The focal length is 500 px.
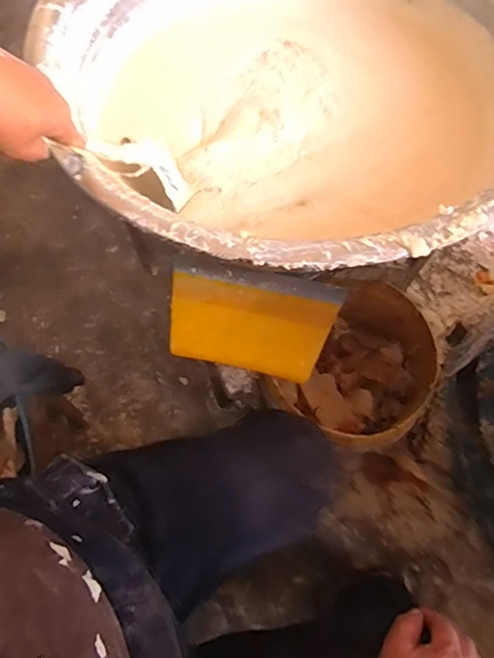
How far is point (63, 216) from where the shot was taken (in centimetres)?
122.1

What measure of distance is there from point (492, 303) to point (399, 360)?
366mm

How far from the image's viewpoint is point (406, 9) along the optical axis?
64.2cm

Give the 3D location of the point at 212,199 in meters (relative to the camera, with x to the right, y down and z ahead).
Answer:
(-0.038, -0.140, 0.517)

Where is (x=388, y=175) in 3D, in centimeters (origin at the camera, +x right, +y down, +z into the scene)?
(15.5, -17.1, 54.1)

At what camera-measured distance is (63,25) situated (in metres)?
0.501

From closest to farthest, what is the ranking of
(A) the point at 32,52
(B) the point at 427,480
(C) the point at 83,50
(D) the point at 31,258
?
(A) the point at 32,52
(C) the point at 83,50
(B) the point at 427,480
(D) the point at 31,258

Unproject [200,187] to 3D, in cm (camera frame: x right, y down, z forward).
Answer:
(-5.1, -15.5, 52.2)

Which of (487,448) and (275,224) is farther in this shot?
(487,448)

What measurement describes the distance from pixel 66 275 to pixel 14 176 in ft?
1.255

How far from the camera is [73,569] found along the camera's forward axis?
360 mm

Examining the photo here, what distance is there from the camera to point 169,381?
1069 mm

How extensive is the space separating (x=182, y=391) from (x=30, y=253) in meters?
0.525

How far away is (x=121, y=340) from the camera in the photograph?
1094 mm

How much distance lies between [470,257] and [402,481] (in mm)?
536

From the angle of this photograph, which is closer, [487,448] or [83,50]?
[83,50]

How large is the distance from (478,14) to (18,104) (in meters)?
0.572

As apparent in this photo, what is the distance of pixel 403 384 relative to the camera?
896mm

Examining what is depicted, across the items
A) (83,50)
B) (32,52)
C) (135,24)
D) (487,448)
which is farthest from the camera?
(487,448)

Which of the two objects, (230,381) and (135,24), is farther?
(135,24)

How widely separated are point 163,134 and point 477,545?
0.907m

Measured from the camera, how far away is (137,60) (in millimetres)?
612

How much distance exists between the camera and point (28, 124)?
317 millimetres
